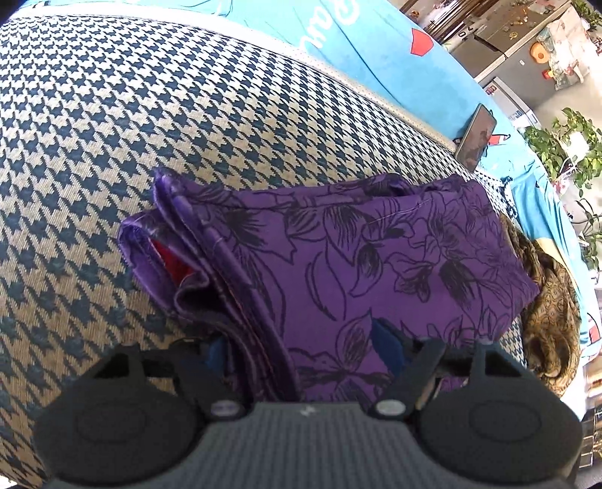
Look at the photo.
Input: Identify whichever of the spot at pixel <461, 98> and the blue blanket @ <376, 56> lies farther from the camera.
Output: spot at pixel <461, 98>
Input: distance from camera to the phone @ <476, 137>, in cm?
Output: 51.7
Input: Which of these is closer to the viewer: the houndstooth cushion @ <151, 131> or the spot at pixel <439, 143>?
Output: houndstooth cushion @ <151, 131>
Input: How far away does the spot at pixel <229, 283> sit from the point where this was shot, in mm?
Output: 140
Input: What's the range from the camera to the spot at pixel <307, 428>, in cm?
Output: 5.3
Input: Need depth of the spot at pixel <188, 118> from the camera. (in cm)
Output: 21.2
